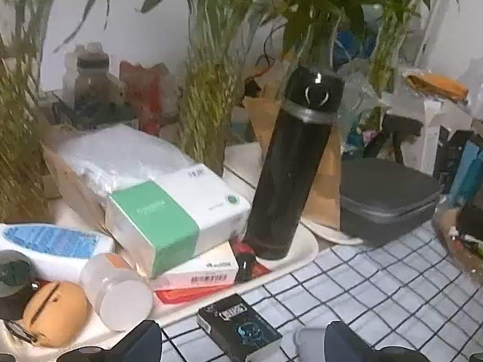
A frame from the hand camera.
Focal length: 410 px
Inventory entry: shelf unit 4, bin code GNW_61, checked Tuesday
### Tell me if the black flask at (292, 165) would slide into a 3cm opening without touching the sides. (yes/no)
No

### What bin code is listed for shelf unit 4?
The bin code is GNW_61.

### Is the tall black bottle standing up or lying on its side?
It's standing upright, looking slightly tilted in the view.

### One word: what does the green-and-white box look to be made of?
Cardboard

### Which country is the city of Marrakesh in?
Marrakesh is in Morocco.

### Quick one: the tan pouch at (55, 310) or the black flask at (292, 165), which is farther out from the camera?
black flask

### Report the longest visible dimension of the item at (240, 330). Report lengths in cm.
7.7

### Work out how far the item at (311, 354) is from the green-and-white box at (181, 215). Report lengths in cm.
19.0

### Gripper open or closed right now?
Open, fingers apart

